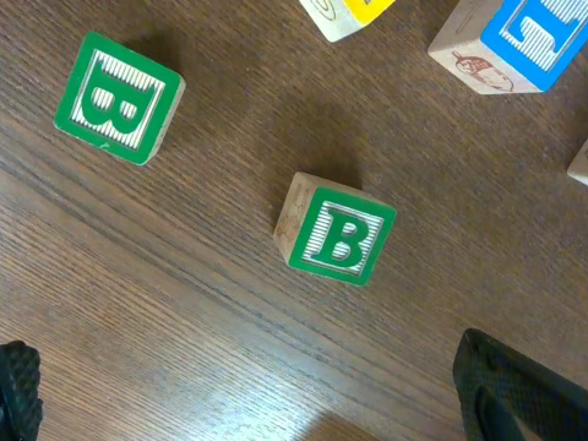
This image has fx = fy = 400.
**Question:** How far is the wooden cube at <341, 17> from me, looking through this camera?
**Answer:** Approximately 12.6 cm.

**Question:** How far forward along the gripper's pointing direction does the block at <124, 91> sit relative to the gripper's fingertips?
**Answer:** Approximately 5.2 cm.

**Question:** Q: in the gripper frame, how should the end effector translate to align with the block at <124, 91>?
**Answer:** 3.2 cm to the left, 5.5 cm up.

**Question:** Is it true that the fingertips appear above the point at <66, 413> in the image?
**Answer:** Yes.

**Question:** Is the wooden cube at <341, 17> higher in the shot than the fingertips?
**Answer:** Yes.

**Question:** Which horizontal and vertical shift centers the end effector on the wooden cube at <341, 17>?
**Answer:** 3.4 cm to the right, 7.5 cm up.

